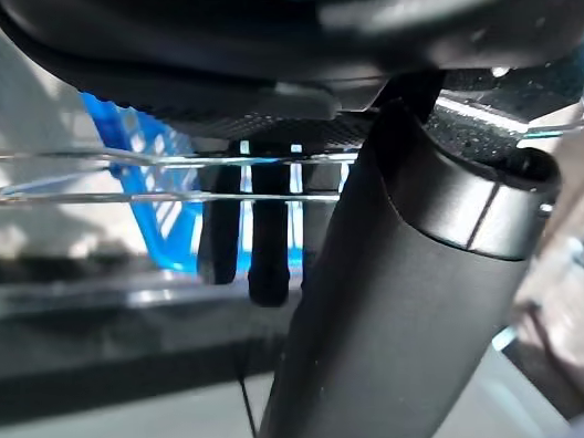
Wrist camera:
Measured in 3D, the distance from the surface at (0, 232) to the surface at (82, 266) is 14 centimeters.
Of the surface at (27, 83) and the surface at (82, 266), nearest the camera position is the surface at (27, 83).
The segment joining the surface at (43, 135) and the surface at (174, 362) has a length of 47 centimeters.
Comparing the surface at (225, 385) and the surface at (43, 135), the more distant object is the surface at (225, 385).
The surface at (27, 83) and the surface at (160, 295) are 38 centimeters apart.
